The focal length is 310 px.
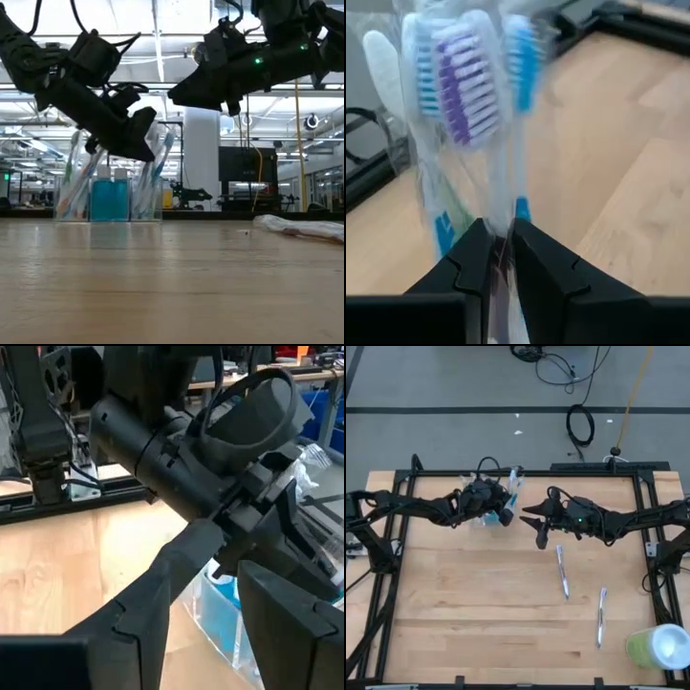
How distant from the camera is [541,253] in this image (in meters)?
0.079

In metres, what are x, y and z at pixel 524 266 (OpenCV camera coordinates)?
(0.001, 0.026, 0.087)

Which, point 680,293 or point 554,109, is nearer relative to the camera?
point 680,293

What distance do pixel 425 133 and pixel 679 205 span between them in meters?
0.250

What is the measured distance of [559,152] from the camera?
312 mm

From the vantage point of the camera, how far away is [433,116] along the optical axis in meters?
0.095

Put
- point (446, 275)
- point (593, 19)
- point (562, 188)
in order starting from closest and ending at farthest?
1. point (446, 275)
2. point (562, 188)
3. point (593, 19)

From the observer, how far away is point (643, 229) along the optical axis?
0.261m

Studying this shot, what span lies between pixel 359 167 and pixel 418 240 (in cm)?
8.2

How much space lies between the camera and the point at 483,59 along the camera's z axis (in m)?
0.095

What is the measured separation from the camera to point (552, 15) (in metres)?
0.469

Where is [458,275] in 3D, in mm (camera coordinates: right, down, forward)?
(-13, 22, 65)

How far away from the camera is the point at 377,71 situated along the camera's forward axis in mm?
97

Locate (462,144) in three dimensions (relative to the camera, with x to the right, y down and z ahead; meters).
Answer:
(-0.018, -0.009, 0.097)

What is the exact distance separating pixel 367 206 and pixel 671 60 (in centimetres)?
44.2

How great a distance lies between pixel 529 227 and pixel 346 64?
2.349 meters

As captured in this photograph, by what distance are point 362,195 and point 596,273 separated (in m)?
0.225

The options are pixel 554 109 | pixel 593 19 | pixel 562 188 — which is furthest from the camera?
pixel 593 19

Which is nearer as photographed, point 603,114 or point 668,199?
point 668,199

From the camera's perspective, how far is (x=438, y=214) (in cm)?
10.7

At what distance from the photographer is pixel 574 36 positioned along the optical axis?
45.8 centimetres

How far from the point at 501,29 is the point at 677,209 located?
239 millimetres

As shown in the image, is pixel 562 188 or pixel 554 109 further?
pixel 554 109
